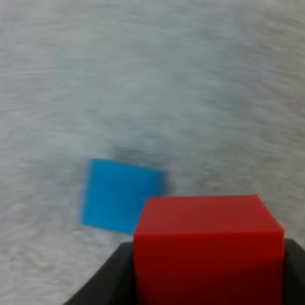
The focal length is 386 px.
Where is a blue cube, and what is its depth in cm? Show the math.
Pixel: (119, 195)
Edge pixels: (116, 231), (130, 164)
Size in the image = √((130 − 116)² + (231 − 164)²) = 68 px
Real size ≈ 4.5 cm
Distance = focal length × real size ÷ size in the image = 386 × 4.5 ÷ 68 = 25.5 cm
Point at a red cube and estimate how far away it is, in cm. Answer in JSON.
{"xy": [208, 244], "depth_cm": 9.7}
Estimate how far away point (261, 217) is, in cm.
10.6
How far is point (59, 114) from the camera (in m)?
0.270
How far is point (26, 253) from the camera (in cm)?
27.0
